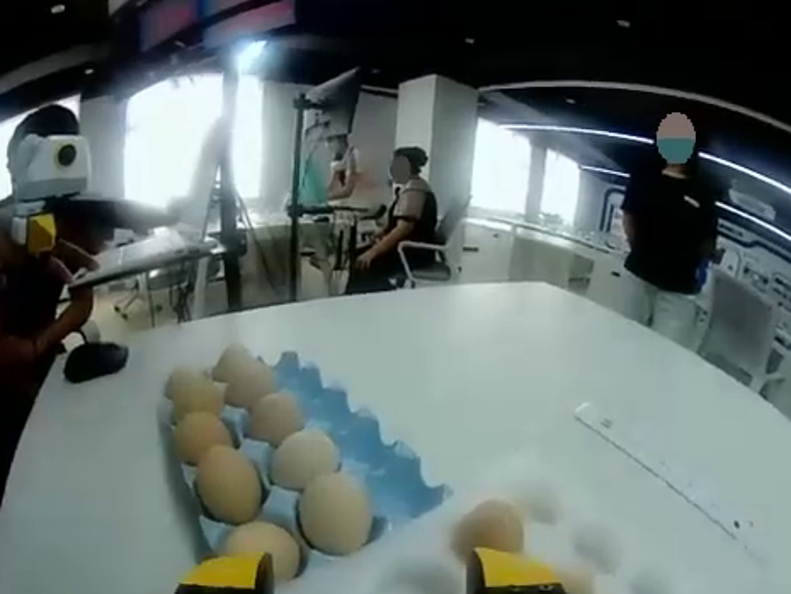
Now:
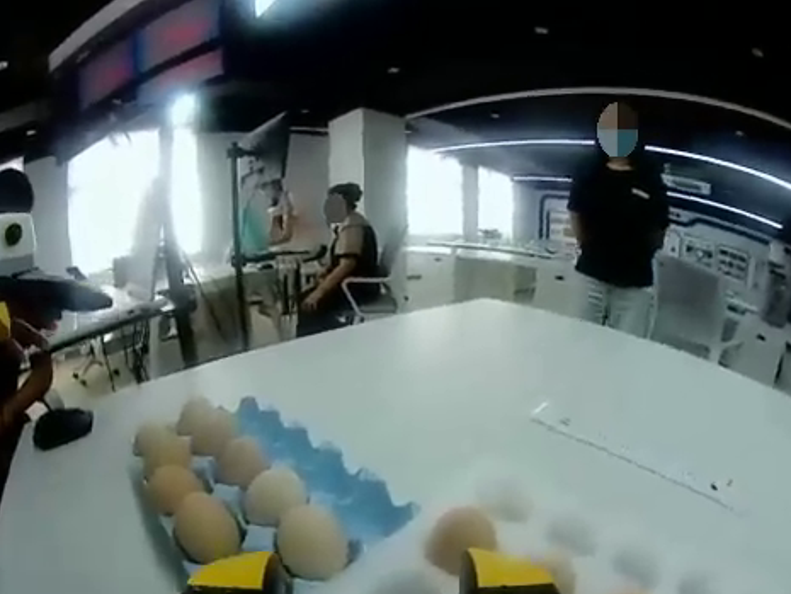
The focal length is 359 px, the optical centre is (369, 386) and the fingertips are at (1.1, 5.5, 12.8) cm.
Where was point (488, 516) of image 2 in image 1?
[519, 513]
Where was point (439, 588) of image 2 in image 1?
[458, 581]
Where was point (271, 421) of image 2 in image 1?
[310, 379]
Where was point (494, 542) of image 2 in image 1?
[520, 543]
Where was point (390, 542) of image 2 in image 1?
[415, 525]
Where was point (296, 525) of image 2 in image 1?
[322, 493]
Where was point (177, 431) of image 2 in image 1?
[213, 377]
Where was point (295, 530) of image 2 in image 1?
[319, 498]
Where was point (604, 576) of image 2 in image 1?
out of view
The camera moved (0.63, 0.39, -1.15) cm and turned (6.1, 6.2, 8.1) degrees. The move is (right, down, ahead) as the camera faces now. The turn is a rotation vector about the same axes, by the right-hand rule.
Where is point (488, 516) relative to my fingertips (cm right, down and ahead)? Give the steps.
Same point in image 1: (519, 513)
Lens distortion: large, but it has little effect on this depth
Without the rotation = (519, 513) rotated by (-6.1, -6.2, -8.1) degrees = (499, 531)
Disparity in y = 531 - 516 = 15 px
Pixels from centre = 531 - 386 = 145 px
Depth = (focal length * move down - pixels from centre * move ahead) / disparity = (359 * 0.39 - 145 * (-1.15)) / 15 = (140.01 - (-166.75)) / 15 = 306.76 / 15 = 20.5 cm
Right of the camera ~ 7.5 cm
Down from the camera ~ 8.1 cm
From the fingertips = (right, down, depth) - fingertips = (7.5, 8.1, 20.5) - (1.1, 5.5, 12.8) = (6.4, 2.6, 7.7) cm
If I closed now, would that point be between the fingertips? no
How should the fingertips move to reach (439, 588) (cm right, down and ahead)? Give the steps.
Same point in image 1: (458, 581)
Lens distortion: too large to triangulate
Estimated depth ~ 16.4 cm
Right of the camera ~ 3.7 cm
Down from the camera ~ 10.6 cm
From the fingertips = (right, down, depth) - fingertips = (3.7, 10.6, 16.4) - (1.1, 5.5, 12.8) = (2.6, 5.1, 3.6) cm
If I closed now, would that point be between the fingertips? no
